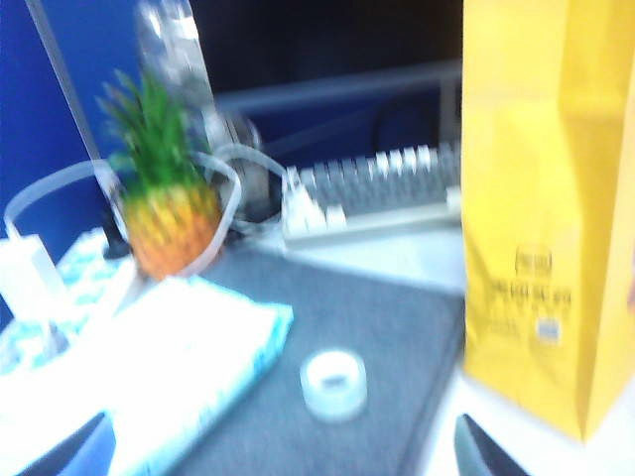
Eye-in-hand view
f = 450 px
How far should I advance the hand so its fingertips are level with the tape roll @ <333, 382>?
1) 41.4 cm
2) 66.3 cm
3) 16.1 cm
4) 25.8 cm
3)
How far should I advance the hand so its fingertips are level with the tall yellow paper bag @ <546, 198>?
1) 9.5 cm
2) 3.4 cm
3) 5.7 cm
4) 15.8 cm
4)
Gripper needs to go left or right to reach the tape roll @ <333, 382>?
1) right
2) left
1)
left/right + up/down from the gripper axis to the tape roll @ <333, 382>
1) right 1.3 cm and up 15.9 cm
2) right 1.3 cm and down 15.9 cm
2)
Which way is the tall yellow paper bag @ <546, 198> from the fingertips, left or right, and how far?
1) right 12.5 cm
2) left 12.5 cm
1)
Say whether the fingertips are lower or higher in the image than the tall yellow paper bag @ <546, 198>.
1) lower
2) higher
1)
